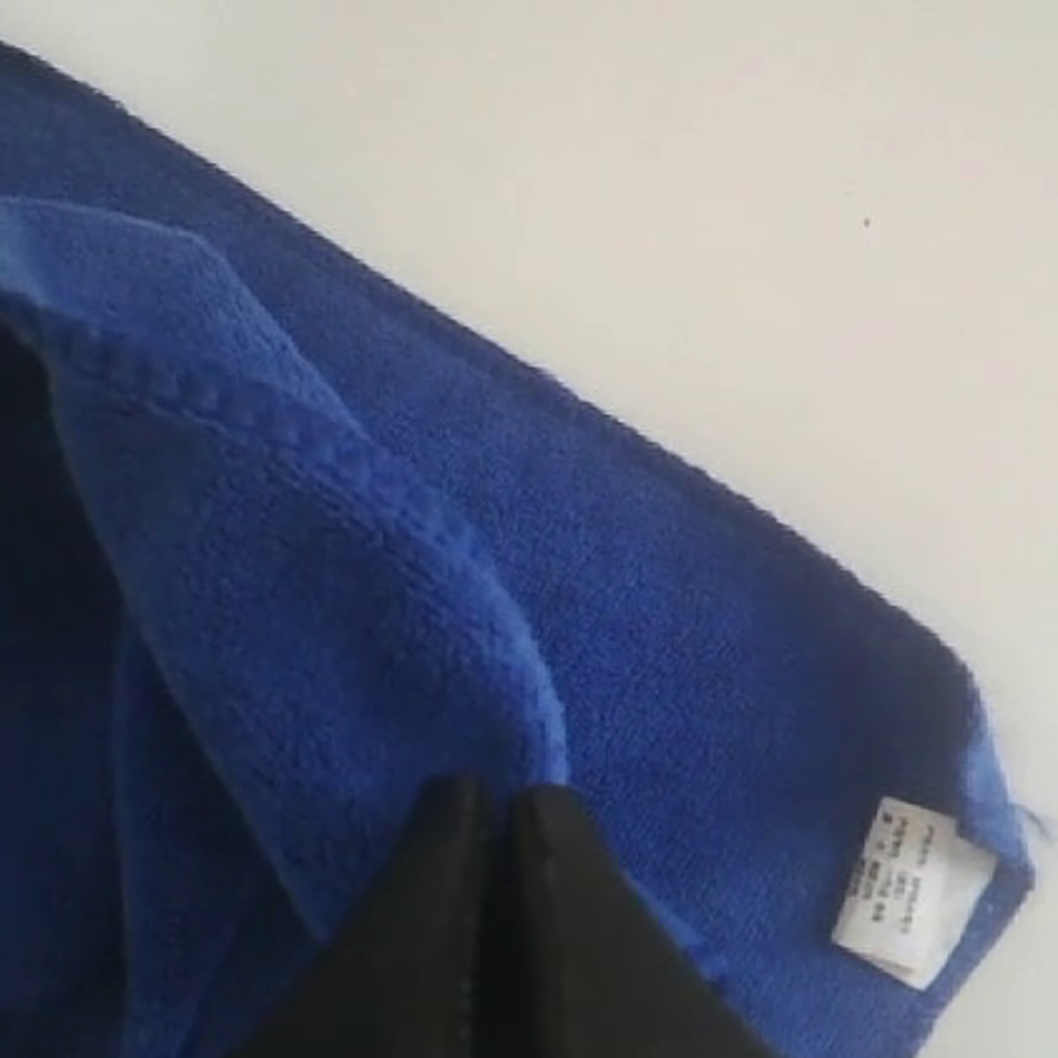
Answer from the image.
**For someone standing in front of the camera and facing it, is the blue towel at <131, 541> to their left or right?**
right

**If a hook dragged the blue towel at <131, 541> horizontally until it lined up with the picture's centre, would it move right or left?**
right

